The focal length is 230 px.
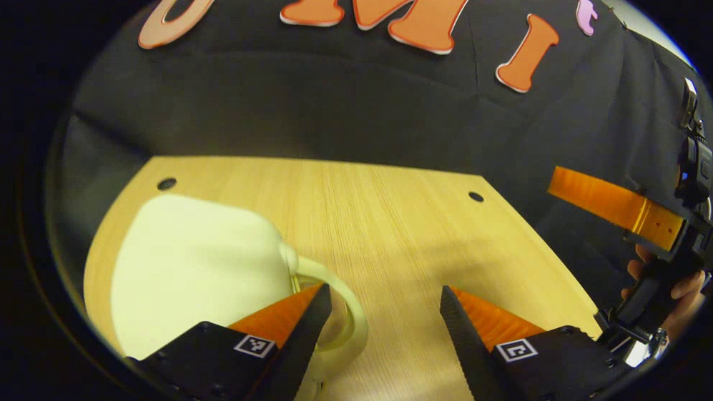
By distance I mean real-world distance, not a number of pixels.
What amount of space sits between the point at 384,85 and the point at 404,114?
11.4 cm

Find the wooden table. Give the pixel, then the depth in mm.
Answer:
(390, 216), 552 mm

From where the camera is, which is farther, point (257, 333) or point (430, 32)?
point (430, 32)

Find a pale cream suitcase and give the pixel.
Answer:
(197,266)

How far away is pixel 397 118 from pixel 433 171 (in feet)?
0.909

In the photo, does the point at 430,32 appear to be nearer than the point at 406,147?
Yes

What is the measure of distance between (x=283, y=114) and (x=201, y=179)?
0.310 m

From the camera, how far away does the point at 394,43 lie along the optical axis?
40.6 centimetres

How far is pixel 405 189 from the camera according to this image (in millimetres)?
653

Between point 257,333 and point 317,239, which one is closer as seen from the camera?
point 257,333

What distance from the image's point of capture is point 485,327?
0.084 meters

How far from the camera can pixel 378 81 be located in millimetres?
492

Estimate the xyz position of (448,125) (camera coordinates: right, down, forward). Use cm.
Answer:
(26.3, -25.3, 60.0)

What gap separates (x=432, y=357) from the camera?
27.5cm

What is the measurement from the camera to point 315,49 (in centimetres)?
40.0

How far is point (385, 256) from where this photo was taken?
1.472 feet

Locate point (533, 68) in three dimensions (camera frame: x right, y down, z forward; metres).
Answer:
(0.507, -0.456, 0.415)

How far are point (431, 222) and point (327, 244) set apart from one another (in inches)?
10.60

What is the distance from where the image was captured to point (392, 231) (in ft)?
1.669
